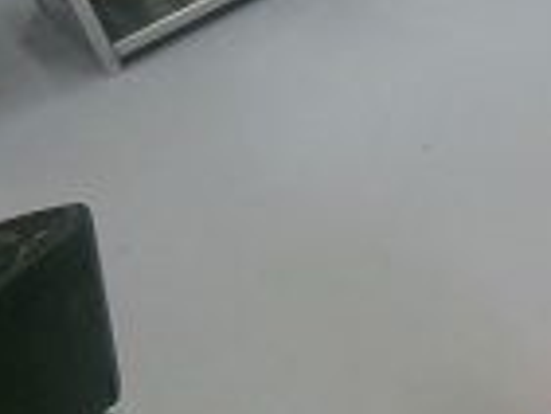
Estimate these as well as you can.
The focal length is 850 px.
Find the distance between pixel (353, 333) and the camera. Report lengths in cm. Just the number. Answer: 25.2
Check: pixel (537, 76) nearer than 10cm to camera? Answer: nope
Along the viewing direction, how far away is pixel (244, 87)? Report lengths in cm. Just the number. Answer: 36.9
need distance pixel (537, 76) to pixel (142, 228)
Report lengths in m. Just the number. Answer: 0.157
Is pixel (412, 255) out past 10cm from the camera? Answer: yep
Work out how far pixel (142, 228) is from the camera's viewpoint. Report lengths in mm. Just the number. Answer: 320
